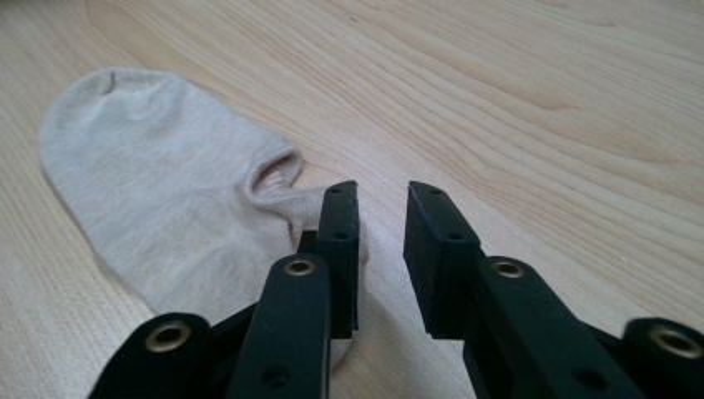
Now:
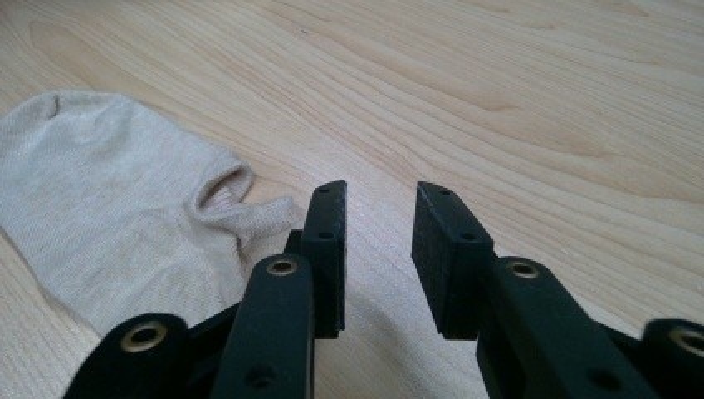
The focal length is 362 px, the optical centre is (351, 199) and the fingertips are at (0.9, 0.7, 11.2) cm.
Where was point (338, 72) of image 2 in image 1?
[387, 62]
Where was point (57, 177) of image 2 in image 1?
[113, 151]
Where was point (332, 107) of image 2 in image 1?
[382, 97]
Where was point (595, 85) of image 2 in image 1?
[659, 88]
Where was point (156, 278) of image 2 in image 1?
[209, 257]
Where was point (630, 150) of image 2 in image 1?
[696, 158]
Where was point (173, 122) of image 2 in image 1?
[223, 103]
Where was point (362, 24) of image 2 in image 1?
[413, 13]
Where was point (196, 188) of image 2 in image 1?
[249, 171]
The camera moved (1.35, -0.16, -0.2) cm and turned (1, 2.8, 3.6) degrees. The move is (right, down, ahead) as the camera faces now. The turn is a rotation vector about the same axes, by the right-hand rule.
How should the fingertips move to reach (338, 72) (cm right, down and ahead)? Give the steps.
In image 1: (387, 62)
Lens distortion: small
Corrected for the turn = (387, 62) rotated by (-1, -2.8, -3.6) degrees = (361, 68)
Parallax in x = 361 - 338 = 23 px
Pixels from centre = 361 - 351 = 10 px
Depth = (focal length · move right - pixels from centre · move ahead) / parallax = (362 · 1.35 - 10 · (-0.2)) / 23 = (488.7 - (-2)) / 23 = 490.7 / 23 = 21.3 cm
Right of the camera = (x - centre x) · depth / focal length = (338 - 351) · 21.3 / 362 = -0.8 cm
Down from the camera = (y - centre y) · depth / focal length = (72 - 199) · 21.3 / 362 = -7.5 cm
Offset = (right, down, depth) - fingertips = (-0.8, -7.5, 21.3) - (0.9, 0.7, 11.2) = (-1.7, -8.2, 10.1) cm
Between the fingers? no
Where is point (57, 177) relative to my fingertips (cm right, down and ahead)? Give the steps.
In image 1: (113, 151)
Lens distortion: small
Corrected for the turn = (113, 151) rotated by (-1, -2.8, -3.6) degrees = (85, 172)
Parallax in x = 85 - 57 = 28 px
Pixels from centre = 85 - 351 = -266 px
Depth = (focal length · move right - pixels from centre · move ahead) / parallax = (362 · 1.35 - (-266) · (-0.2)) / 28 = (488.7 - 53.2) / 28 = 435.5 / 28 = 15.6 cm
Right of the camera = (x - centre x) · depth / focal length = (57 - 351) · 15.6 / 362 = -12.7 cm
Down from the camera = (y - centre y) · depth / focal length = (177 - 199) · 15.6 / 362 = -0.9 cm
Offset = (right, down, depth) - fingertips = (-12.7, -0.9, 15.6) - (0.9, 0.7, 11.2) = (-13.6, -1.6, 4.4) cm
Between the fingers? no
